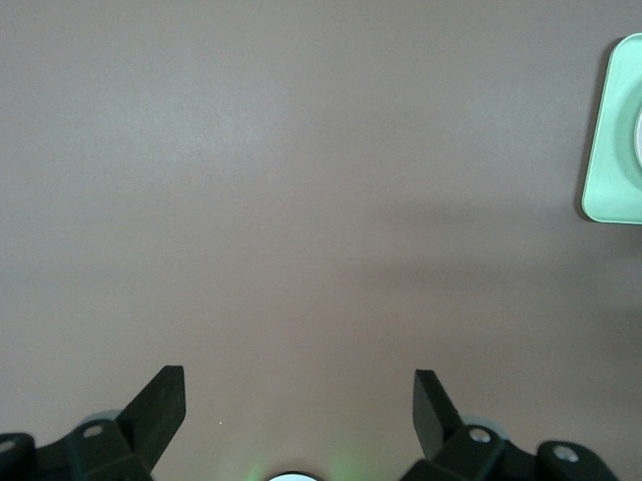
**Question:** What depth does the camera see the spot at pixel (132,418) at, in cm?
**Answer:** 11.6 centimeters

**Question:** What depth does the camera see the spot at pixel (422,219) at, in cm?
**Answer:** 60.0 centimeters

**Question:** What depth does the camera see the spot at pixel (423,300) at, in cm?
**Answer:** 62.4 centimeters

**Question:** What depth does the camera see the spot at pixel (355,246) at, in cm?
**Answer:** 60.8 centimeters

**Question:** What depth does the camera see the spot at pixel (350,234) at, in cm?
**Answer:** 60.5 centimeters

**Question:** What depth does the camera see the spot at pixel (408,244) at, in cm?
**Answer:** 60.7 centimeters

